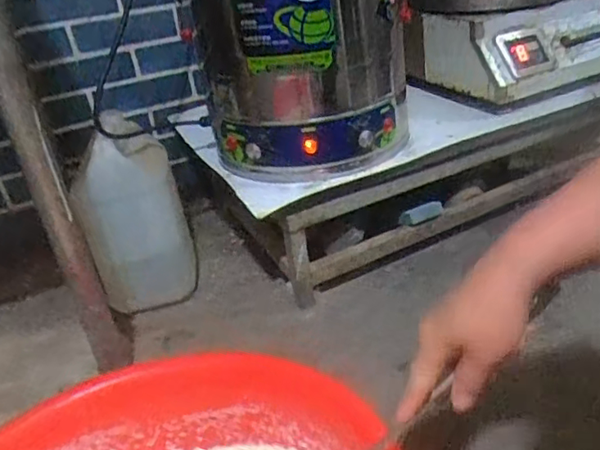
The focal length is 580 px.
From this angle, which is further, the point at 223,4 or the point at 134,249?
the point at 134,249

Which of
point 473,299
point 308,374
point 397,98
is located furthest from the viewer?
point 397,98

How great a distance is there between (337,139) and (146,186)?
0.356 metres

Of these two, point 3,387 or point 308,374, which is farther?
point 3,387

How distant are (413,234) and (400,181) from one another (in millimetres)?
136

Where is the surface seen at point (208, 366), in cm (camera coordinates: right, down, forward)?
(-11.2, 17.6, 75.1)

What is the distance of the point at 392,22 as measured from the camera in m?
0.973

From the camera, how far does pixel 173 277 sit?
113.9 cm

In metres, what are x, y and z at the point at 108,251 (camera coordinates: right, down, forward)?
(-0.340, 0.047, 1.092)

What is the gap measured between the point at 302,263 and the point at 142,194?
0.308 meters

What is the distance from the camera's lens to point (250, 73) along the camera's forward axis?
0.932 meters

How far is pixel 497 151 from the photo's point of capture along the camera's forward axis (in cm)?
116.8

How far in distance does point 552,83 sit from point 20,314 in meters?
1.196

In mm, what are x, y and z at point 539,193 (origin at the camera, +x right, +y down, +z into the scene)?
(555, -72, 1281)

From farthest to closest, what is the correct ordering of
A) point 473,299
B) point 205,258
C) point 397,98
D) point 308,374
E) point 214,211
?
point 214,211, point 205,258, point 397,98, point 308,374, point 473,299

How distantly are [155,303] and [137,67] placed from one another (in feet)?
1.742

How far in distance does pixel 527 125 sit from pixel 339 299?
1.741 feet

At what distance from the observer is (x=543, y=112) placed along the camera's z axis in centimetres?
118.0

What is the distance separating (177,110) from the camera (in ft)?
4.486

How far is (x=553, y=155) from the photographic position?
131.7 centimetres

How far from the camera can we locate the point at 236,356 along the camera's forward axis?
0.752 meters

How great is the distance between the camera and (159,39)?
1255mm

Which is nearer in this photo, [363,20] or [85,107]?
[363,20]
